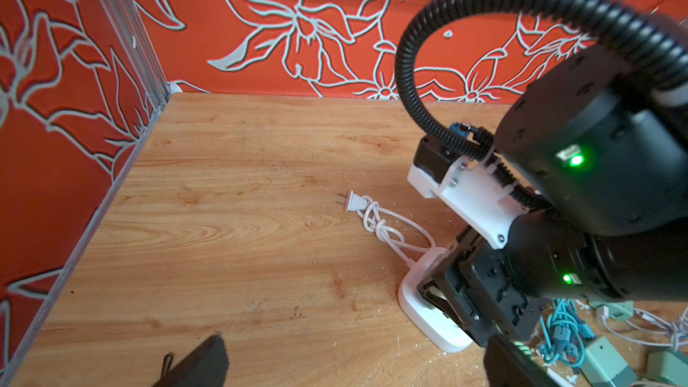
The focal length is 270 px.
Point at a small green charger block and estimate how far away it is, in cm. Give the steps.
Pixel: (607, 370)
Opposite edges: (588, 381), (620, 355)
Size in pixels = √((620 - 588)² + (381 - 355)²) = 41 px
Physical size ≈ 4.6 cm
Depth = focal length · physical size / size in pixels = 270 · 4.6 / 41 = 30.3 cm
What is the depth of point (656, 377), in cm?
30.7
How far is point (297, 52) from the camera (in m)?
0.575
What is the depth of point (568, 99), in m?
0.111
